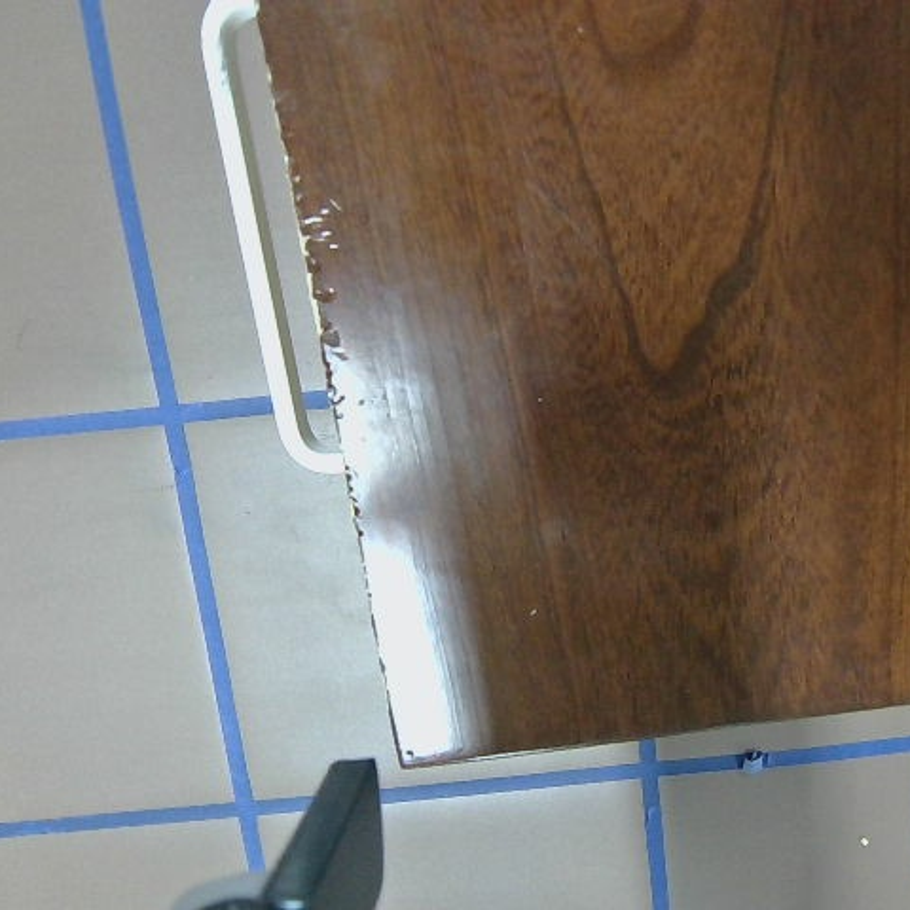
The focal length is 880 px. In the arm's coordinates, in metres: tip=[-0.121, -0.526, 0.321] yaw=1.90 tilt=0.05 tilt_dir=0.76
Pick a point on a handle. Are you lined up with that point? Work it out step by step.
Handle: at (289, 397)
Where the gripper would land: (607, 582)
Offset right in the image ≈ -0.111 m
Offset up in the image ≈ 0.055 m
Image right, in the arm's axes = (cos(yaw), sin(yaw)) = (cos(1.90), sin(1.90)) = (-0.323, 0.946)
Image up, in the arm's axes = (-sin(yaw), cos(yaw)) = (-0.946, -0.323)
Move = offset right × image right + offset up × image up = -0.111 × (-0.323, 0.946) + 0.055 × (-0.946, -0.323) = (-0.016, -0.123) m
Target = tip + move = (-0.121, -0.526) + (-0.016, -0.123) = (-0.137, -0.649) m
Distance to move = √((-0.016)² + (-0.123)²) = 0.124 m
Lined up (within 0.02 m)? 0.124 ≥ 0.02, so no
